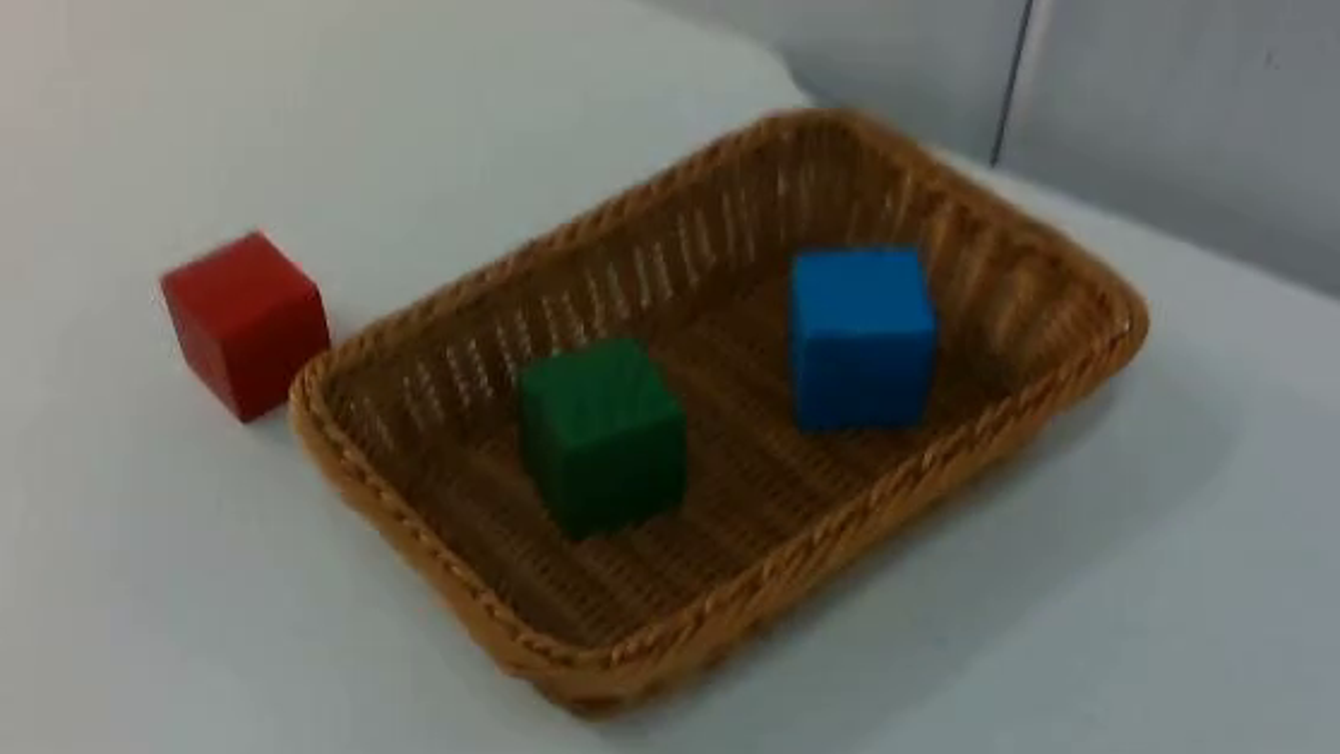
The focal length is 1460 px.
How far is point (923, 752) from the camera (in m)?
0.508
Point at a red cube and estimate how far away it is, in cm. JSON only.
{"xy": [248, 313], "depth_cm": 59.4}
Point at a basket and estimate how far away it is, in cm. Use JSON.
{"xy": [676, 265], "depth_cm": 62.6}
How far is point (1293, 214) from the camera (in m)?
0.665
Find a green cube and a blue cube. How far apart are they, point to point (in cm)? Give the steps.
Green cube: at (606, 440), depth ~ 52.3 cm
Blue cube: at (863, 315), depth ~ 55.8 cm
Gap in the image plane ~ 11.1 cm
Depth gap = 55.8 - 52.3 = 3.5 cm
Total distance = sqrt(gap in the image plane**2 + depth gap**2) = sqrt(11.1**2 + 3.5**2) = 11.6 cm
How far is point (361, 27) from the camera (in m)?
0.816
